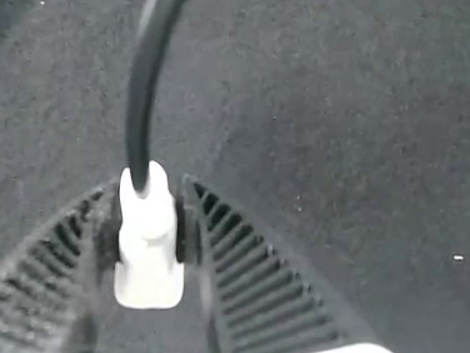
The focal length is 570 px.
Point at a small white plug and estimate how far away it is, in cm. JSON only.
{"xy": [146, 250], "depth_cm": 12.1}
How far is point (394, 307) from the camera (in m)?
0.17
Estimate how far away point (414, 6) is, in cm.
18.9
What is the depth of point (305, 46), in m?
0.19
